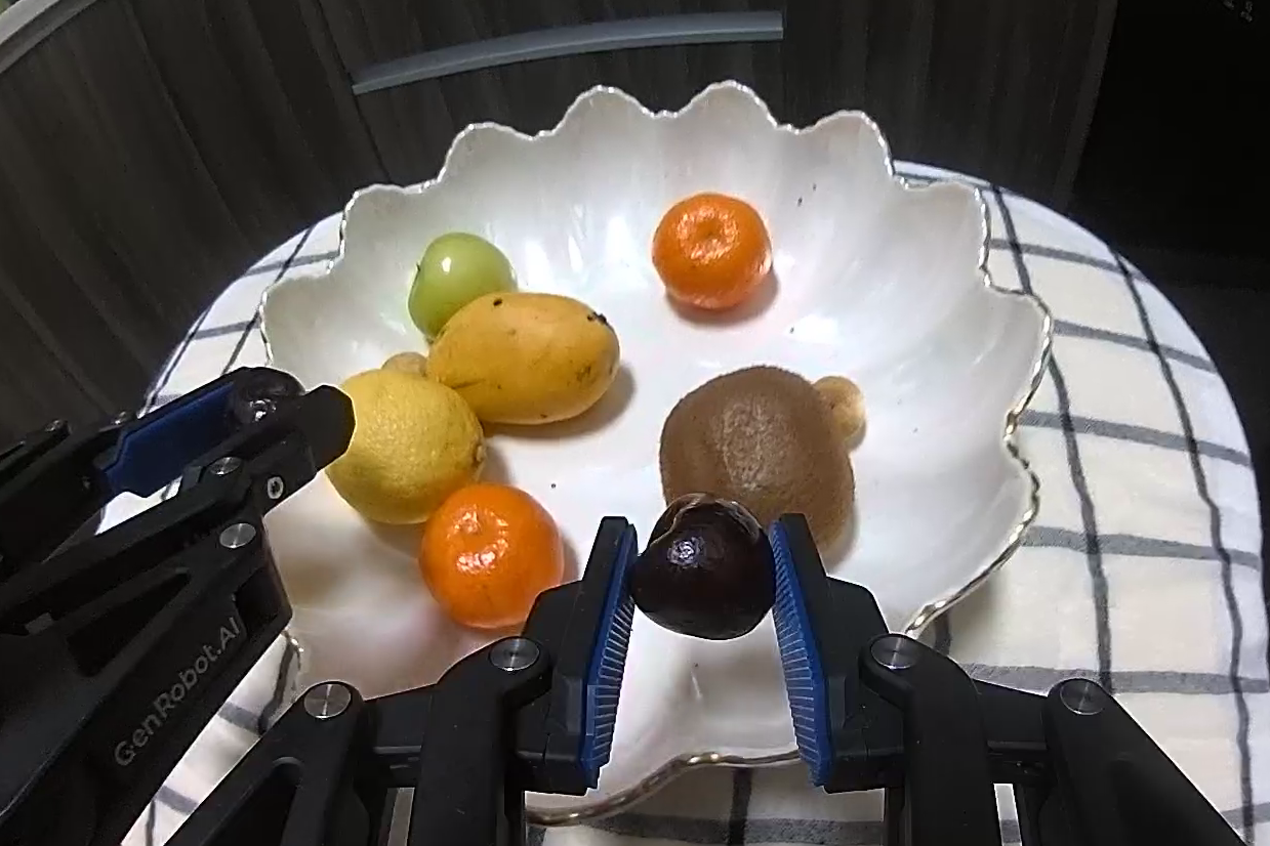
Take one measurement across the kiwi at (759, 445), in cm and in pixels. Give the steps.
Real span ≈ 5.7 cm
Opposite edges: (667, 417), (853, 475)
Span in the image = √((853 - 667)² + (475 - 417)²) = 195 px
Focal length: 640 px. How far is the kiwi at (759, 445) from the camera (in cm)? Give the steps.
Distance = focal length × real span / span in the image = 640 × 5.7 / 195 = 18.7 cm
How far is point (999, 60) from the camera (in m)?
0.653
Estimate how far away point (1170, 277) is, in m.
0.580
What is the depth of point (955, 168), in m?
0.789
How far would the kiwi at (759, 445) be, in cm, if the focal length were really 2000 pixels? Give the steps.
Distance = focal length × real span / span in the image = 2000 × 5.7 / 195 = 58.5 cm
